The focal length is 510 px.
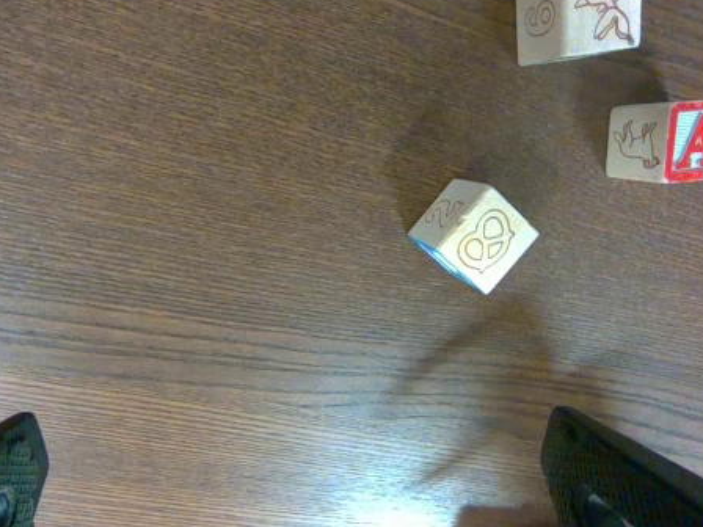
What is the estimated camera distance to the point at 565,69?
0.723ft

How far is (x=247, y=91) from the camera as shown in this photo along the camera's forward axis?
190 millimetres

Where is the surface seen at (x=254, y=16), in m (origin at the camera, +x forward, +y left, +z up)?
(0.185, 0.036, 0.092)

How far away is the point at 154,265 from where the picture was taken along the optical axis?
0.196 m

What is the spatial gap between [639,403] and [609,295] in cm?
6.5

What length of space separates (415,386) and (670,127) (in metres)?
0.145

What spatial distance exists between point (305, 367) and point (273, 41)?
134 millimetres

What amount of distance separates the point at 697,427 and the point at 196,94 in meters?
0.301

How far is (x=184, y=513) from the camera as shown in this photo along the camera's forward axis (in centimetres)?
22.6

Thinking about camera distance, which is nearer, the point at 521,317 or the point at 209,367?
the point at 209,367

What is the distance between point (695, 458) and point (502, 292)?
0.517 ft

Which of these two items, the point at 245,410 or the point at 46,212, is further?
the point at 245,410

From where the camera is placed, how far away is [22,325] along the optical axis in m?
0.188

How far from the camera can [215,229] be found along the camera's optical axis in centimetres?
19.9

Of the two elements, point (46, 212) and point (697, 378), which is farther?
point (697, 378)

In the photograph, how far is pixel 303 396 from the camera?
8.91 inches

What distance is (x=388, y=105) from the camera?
20.5 cm

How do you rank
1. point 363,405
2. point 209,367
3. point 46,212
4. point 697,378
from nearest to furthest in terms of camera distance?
point 46,212
point 209,367
point 363,405
point 697,378

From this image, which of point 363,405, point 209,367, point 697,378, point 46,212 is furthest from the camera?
point 697,378

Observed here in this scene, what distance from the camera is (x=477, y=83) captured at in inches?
8.36

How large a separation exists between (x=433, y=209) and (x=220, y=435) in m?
0.134

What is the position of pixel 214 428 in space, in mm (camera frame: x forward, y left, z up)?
(220, 61, -73)

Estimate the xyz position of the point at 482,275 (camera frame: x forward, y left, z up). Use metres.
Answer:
(0.198, -0.049, -0.004)
